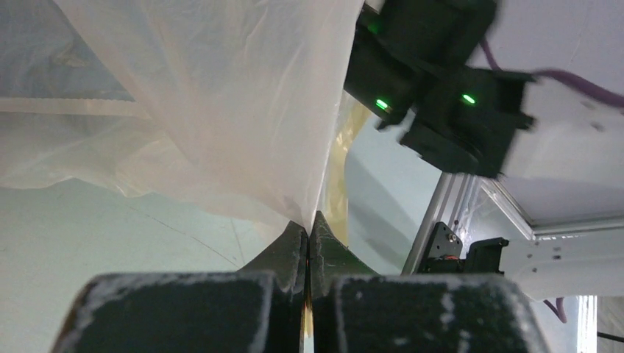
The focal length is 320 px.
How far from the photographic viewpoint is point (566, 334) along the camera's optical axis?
69.0cm

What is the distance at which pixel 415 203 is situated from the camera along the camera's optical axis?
548mm

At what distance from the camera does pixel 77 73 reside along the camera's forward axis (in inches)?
12.66

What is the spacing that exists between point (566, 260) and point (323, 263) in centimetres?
37.9

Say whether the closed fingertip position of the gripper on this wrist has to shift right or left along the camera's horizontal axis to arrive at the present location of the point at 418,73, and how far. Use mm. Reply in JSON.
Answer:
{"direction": "right", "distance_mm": 72}

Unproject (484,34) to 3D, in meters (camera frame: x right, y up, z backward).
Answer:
(0.097, 0.082, -0.179)

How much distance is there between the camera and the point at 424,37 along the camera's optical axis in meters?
0.190

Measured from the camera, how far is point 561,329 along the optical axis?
68.5cm

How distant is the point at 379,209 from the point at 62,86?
428mm

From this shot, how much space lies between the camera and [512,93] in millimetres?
220

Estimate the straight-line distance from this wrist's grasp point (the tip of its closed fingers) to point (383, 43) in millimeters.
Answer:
126

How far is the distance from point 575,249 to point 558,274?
0.106 ft

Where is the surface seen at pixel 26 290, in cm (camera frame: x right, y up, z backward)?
(-24.7, -9.8, -27.0)

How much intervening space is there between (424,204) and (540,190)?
1.033ft

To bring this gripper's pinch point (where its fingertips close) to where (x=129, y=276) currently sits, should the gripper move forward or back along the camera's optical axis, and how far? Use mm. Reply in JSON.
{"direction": "back", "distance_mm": 115}

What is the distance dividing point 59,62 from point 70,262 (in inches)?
7.84

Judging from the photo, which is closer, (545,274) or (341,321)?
(341,321)

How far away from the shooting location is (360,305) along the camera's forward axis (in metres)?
0.032

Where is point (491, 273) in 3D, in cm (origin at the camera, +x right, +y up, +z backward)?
(22.8, -12.3, -40.3)

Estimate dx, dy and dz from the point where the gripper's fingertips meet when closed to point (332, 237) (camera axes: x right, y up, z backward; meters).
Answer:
(0.008, -0.002, 0.046)

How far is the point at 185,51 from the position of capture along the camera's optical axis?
244 millimetres

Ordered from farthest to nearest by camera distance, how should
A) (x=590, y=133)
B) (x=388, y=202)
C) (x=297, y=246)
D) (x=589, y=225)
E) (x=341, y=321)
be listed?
(x=589, y=225) → (x=388, y=202) → (x=590, y=133) → (x=297, y=246) → (x=341, y=321)

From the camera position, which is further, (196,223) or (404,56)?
(196,223)

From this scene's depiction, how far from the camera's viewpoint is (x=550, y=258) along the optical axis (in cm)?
35.2

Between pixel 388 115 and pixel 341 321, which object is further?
pixel 388 115

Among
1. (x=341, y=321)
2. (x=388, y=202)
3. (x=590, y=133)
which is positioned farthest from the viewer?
(x=388, y=202)

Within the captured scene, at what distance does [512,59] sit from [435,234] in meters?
0.311
